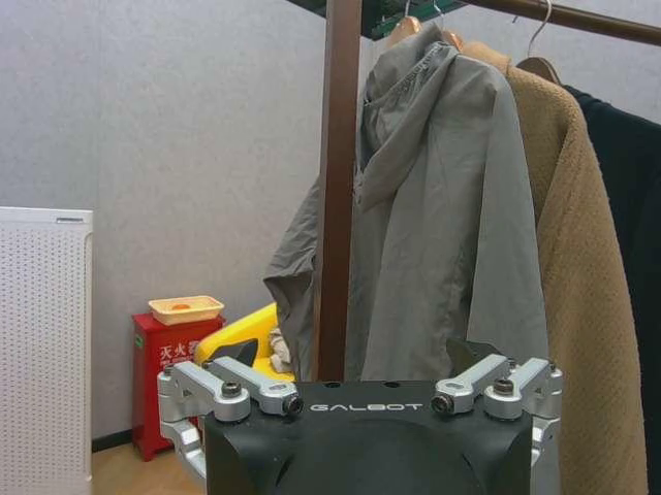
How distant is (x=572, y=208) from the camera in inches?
13.24

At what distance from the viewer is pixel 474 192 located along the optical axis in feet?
1.16

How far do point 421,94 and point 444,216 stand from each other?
122 millimetres

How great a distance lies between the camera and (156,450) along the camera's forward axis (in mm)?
1694

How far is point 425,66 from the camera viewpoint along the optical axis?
40.0 cm

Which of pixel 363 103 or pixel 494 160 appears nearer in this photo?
pixel 494 160

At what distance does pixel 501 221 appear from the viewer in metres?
0.31

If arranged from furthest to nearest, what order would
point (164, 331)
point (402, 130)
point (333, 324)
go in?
point (164, 331) > point (333, 324) > point (402, 130)

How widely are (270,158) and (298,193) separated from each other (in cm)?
24.7

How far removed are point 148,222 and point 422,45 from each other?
1.68 metres

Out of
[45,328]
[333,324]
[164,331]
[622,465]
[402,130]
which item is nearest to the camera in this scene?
[622,465]

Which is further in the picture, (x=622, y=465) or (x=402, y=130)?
(x=402, y=130)

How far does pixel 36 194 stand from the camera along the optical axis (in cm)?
155.6

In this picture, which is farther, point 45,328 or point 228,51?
point 228,51

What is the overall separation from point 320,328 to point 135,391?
159.8cm

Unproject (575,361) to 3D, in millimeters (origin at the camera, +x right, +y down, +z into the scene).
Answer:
(194, 86, 323)

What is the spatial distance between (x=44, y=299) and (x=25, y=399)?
31.1 cm

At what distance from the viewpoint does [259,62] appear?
6.727ft

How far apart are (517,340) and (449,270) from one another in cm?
9.5

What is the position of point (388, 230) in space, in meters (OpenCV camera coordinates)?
(0.062, -0.025, 0.447)

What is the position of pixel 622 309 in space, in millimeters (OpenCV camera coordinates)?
(230, 45, 321)

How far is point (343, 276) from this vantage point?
0.51 m

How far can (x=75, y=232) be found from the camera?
4.110ft
